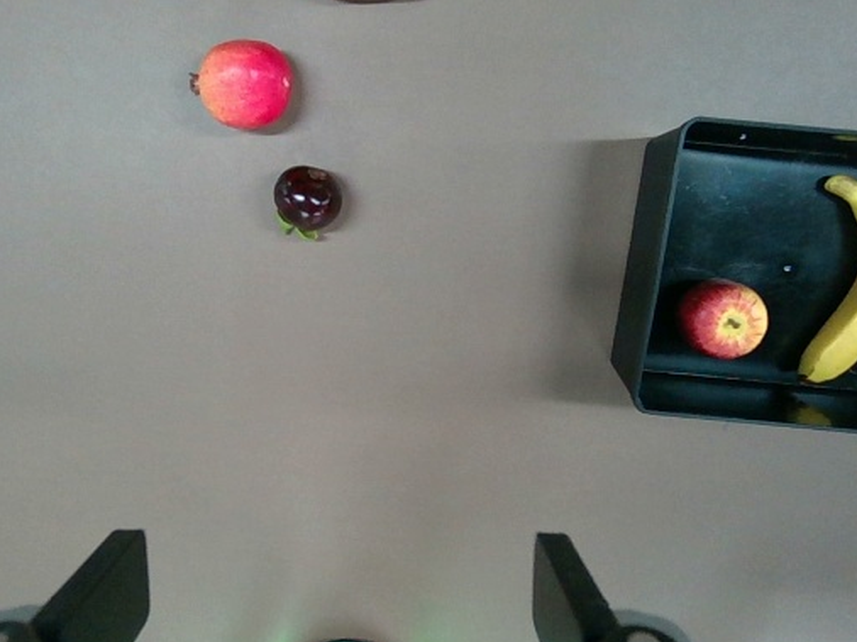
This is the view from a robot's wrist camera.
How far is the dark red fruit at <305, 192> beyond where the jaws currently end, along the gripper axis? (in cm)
42.4
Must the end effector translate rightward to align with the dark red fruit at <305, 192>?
nope
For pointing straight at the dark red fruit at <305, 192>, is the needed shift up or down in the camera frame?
up
